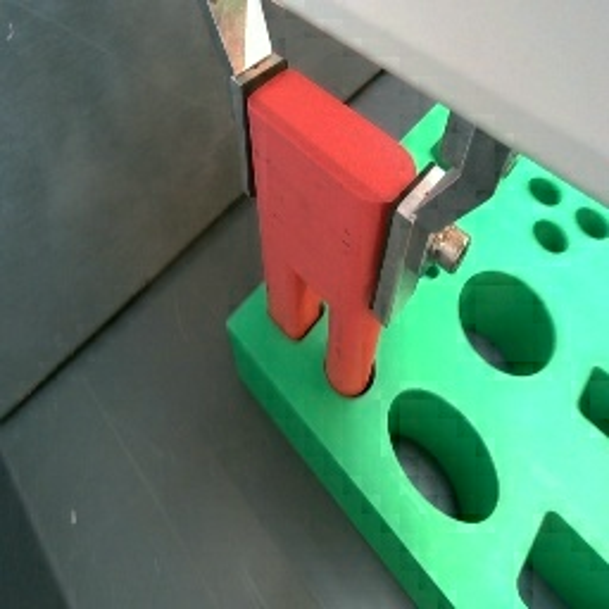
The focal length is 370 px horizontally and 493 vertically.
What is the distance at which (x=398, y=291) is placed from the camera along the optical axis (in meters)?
0.126

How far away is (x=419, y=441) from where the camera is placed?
21.7cm

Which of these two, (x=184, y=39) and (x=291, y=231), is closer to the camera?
(x=291, y=231)

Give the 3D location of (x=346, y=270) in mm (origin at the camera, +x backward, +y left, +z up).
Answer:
(-135, -18, 10)

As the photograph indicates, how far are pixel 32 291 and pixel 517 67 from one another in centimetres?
26.8

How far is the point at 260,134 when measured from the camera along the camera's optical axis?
13.4 cm

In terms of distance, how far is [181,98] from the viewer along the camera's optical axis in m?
0.276

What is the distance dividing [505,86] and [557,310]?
0.182m

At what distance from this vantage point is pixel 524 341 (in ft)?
0.744

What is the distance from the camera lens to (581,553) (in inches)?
6.39

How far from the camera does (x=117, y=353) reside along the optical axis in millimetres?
255

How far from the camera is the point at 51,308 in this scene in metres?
0.240

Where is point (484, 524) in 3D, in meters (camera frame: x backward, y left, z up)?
(-0.159, -0.080, -0.070)

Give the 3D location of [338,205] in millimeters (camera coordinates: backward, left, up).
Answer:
(-121, -13, 25)

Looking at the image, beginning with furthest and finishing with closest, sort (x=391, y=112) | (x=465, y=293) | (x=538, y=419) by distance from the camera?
(x=391, y=112), (x=465, y=293), (x=538, y=419)

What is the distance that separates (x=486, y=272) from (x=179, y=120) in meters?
0.226

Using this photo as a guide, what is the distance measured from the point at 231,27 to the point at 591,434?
206 millimetres

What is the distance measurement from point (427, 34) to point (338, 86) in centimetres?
32.0

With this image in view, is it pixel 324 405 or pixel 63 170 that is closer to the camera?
pixel 324 405

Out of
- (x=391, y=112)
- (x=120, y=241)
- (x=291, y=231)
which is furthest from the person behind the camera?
(x=391, y=112)

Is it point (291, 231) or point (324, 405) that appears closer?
point (291, 231)

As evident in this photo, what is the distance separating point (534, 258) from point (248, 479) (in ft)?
0.645

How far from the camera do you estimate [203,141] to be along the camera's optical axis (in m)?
0.287
